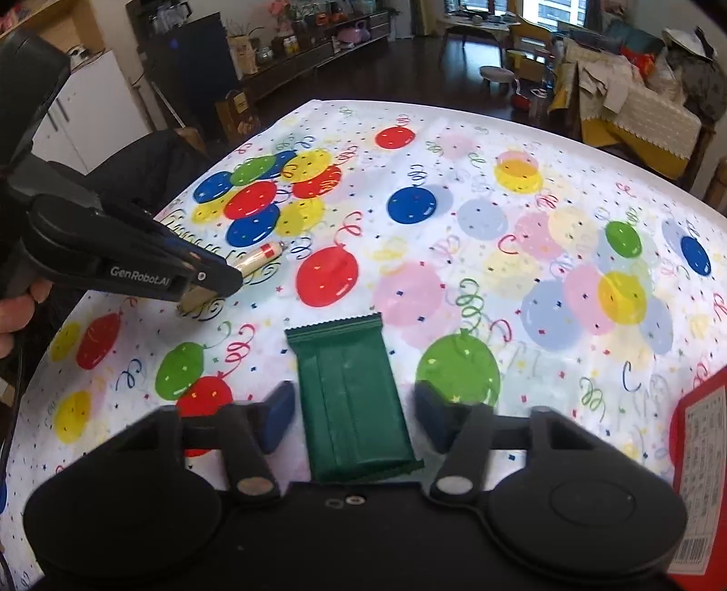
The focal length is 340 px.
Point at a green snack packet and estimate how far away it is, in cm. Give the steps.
Location: (352, 400)
Endpoints: (302, 410), (397, 392)
Apparent size = sqrt((397 - 302)**2 + (410 - 392)**2) = 97 px
Real size ~ 4.3 cm
Distance from the camera = focal length * real size / apparent size = 340 * 4.3 / 97 = 15.1 cm
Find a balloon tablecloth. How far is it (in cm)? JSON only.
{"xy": [455, 255], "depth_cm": 21.5}
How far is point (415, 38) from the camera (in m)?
3.214
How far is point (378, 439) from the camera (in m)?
0.135
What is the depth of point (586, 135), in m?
1.256
